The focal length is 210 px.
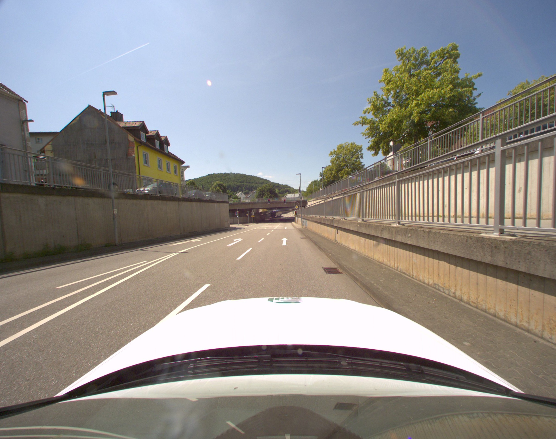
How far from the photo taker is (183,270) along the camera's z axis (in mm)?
6218

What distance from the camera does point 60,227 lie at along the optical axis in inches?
359

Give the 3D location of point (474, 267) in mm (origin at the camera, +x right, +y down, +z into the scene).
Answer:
(2785, 701, 3013)

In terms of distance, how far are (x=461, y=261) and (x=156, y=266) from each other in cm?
773

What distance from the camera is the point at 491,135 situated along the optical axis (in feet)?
8.85

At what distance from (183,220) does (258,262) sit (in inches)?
619

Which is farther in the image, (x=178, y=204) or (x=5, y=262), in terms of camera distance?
(x=178, y=204)

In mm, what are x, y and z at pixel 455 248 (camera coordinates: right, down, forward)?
(2681, 458, 3220)

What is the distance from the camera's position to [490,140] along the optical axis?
2.75m

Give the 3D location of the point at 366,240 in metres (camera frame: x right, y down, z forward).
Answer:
(2.88, 0.76, 7.10)

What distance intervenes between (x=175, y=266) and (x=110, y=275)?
1.64 meters

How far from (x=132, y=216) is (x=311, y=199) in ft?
130

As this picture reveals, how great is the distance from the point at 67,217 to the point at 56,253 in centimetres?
162

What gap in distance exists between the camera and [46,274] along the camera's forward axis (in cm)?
599

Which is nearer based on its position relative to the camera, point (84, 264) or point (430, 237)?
point (430, 237)

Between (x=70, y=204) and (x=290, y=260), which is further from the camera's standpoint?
(x=70, y=204)

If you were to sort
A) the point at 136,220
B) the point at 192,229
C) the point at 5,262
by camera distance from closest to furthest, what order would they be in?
the point at 5,262 → the point at 136,220 → the point at 192,229

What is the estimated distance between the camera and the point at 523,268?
229cm

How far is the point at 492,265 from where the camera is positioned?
276 cm

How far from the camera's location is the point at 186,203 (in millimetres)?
20874

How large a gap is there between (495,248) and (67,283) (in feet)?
27.6

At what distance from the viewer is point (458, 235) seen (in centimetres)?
317

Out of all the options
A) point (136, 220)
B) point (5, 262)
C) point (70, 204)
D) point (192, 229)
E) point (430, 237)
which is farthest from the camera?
point (192, 229)
